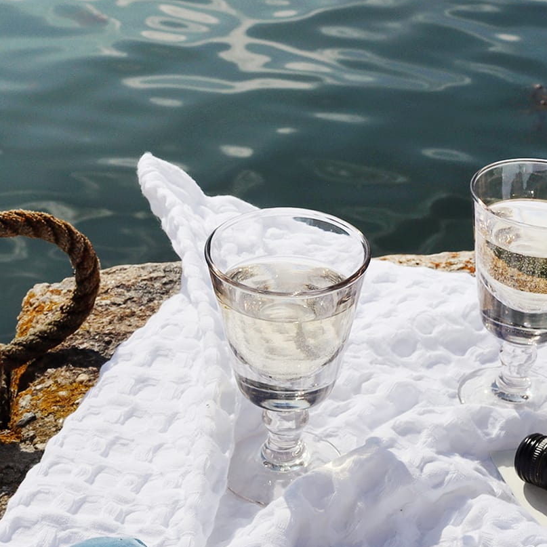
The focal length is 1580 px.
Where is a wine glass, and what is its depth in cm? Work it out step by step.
Pixel: (284, 329)
Edges: (265, 503), (292, 207)
Apparent size = √((292 − 265)² + (503 − 207)²) = 297 px
Actual size ≈ 16.6 cm
Distance from the camera = focal length × actual size ÷ apparent size = 1580 × 16.6 ÷ 297 = 88.3 cm
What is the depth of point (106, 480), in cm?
89.6
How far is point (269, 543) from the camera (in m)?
0.84
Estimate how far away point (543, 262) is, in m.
0.94
